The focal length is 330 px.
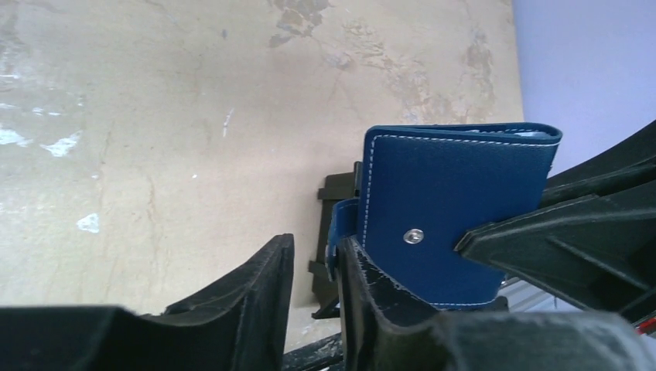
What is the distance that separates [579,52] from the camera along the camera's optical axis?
656 mm

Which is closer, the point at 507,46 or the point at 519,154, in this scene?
the point at 519,154

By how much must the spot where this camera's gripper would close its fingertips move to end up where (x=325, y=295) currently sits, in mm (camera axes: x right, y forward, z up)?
(-1, 225, -97)

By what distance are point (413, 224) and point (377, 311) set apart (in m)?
0.08

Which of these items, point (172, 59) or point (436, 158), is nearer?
point (436, 158)

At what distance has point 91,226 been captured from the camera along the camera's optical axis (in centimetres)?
29.4

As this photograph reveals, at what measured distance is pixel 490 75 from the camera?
647mm

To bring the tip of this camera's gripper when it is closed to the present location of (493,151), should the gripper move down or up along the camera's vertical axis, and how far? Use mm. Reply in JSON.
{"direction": "up", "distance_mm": 38}

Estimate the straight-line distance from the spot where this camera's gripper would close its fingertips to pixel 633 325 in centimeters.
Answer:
14.8

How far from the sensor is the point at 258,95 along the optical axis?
15.19 inches

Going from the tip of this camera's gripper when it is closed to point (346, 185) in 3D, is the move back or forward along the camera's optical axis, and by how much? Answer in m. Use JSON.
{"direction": "forward", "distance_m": 0.227}

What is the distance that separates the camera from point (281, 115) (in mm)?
400

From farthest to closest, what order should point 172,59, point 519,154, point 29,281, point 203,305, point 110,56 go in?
1. point 172,59
2. point 110,56
3. point 29,281
4. point 519,154
5. point 203,305

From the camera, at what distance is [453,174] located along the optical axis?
0.13 m

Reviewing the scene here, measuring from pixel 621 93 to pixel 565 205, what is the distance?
2.165ft

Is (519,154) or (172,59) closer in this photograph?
(519,154)

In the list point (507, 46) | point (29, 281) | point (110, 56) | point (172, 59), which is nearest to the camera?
point (29, 281)

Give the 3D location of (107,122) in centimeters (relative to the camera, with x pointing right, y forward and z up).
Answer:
(-20.7, 30.4, 5.9)

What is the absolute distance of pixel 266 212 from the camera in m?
0.39

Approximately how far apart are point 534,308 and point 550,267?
25.82 inches

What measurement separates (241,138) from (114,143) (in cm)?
12.1

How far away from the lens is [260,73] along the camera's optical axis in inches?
15.26

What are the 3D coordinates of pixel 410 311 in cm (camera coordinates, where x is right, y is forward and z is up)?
(1.7, 7.0, -2.6)

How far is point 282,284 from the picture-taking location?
0.381 ft

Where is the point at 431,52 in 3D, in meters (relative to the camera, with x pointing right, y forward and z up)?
(0.165, 0.555, 0.224)

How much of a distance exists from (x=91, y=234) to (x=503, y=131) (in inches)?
13.07

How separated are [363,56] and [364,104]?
0.07 meters
